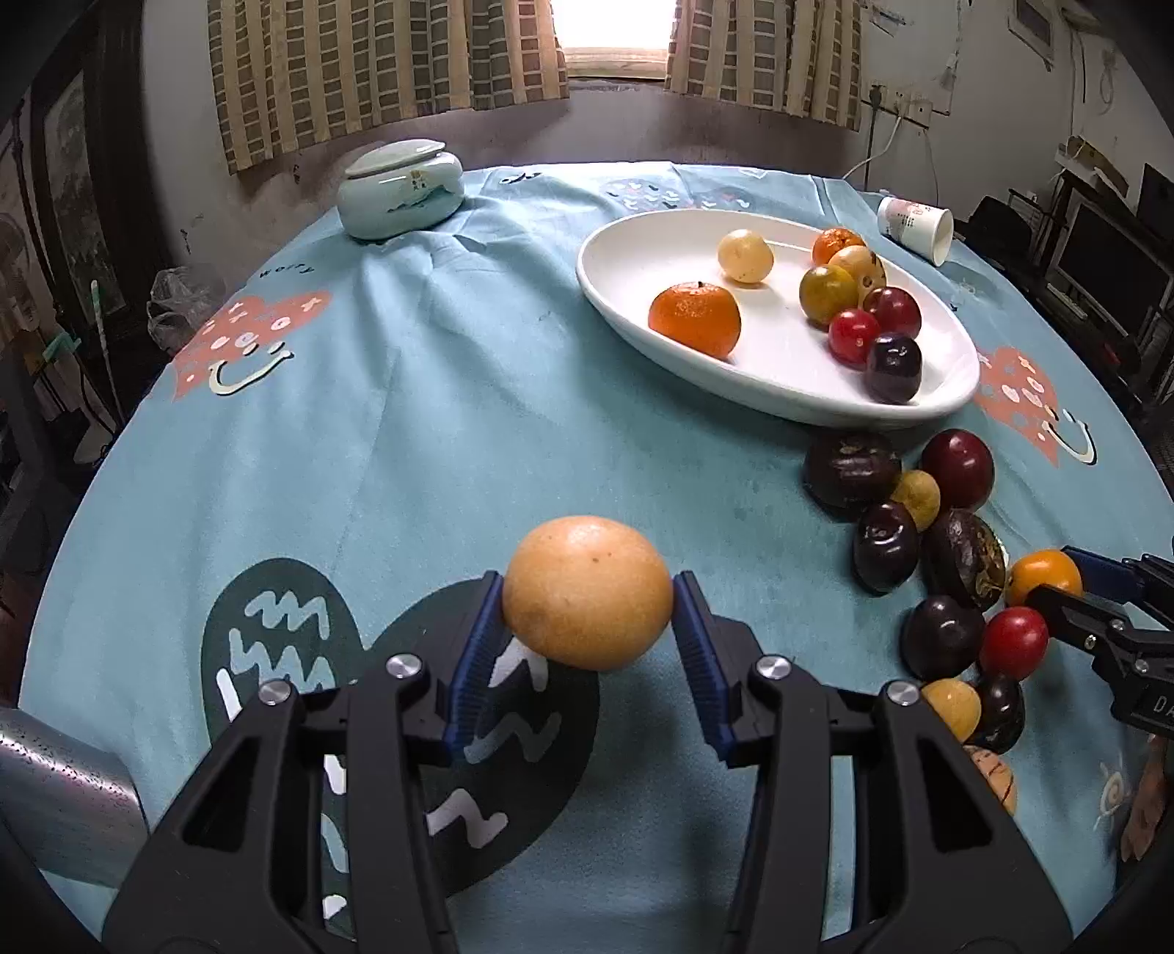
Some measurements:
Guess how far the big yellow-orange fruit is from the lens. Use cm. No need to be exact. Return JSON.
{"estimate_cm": 10}
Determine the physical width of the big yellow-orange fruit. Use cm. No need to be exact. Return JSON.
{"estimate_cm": 4}
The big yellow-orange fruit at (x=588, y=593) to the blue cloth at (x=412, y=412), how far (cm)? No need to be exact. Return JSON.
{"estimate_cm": 14}
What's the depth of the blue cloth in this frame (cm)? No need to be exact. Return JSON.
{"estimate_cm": 20}
